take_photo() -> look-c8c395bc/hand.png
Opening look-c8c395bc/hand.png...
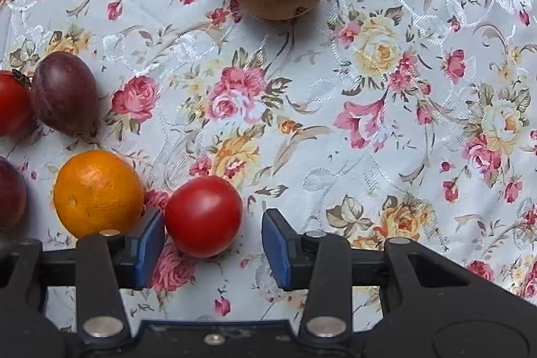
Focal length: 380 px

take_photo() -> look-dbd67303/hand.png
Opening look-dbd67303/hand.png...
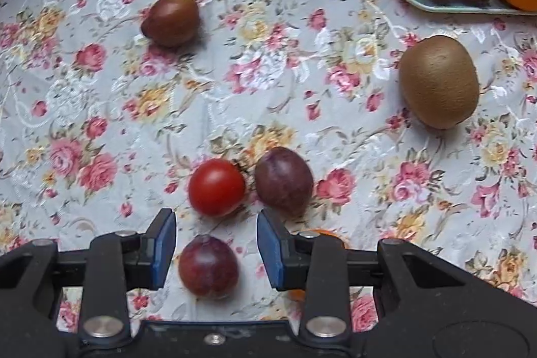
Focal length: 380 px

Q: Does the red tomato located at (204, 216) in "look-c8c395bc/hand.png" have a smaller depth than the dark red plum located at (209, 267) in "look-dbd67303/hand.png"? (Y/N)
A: Y
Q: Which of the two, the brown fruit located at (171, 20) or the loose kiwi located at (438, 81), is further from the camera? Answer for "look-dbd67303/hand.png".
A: the brown fruit
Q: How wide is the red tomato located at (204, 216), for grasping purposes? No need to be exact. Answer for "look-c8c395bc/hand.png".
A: 3 cm
